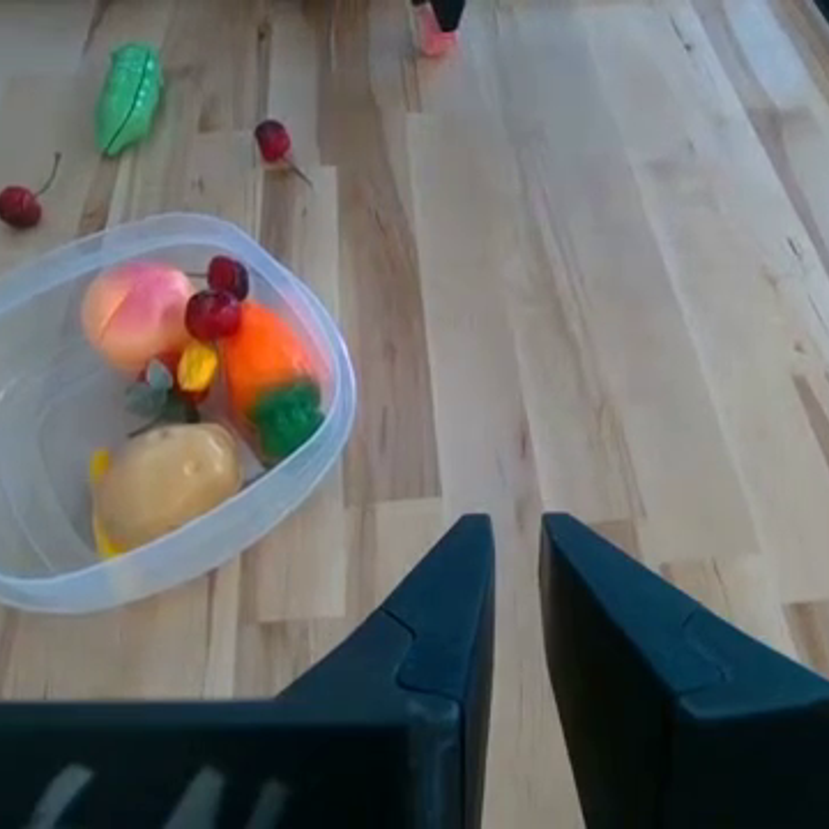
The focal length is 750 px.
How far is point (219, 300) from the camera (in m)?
0.331
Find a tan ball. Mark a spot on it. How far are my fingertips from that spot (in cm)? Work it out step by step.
Where the fingertips would meet: at (520, 545), depth: about 10.9 cm
Tan ball: at (171, 480), depth: about 28.5 cm
Ahead = object depth - fingertip depth = 28.5 - 10.9 = 17.6 cm
Right of the fingertips: about -11.7 cm
Down from the fingertips: about 0.5 cm
Total distance = sqrt(ahead^2 + right^2 + down^2) = sqrt(17.6^2 + (-11.7)^2 + 0.5^2) = 21.1 cm
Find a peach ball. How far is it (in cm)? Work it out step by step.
Position in the image: (141, 305)
Edges: (128, 371), (143, 264)
Apparent span = sqrt((143 - 128)^2 + (371 - 264)^2) = 108 px
Real span: about 5.0 cm
Depth = focal length * real span / apparent span = 750 * 5.0 / 108 = 34.7 cm
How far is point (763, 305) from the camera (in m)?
0.397
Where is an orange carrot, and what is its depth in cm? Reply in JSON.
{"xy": [263, 348], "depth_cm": 33.1}
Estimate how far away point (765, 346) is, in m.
0.382
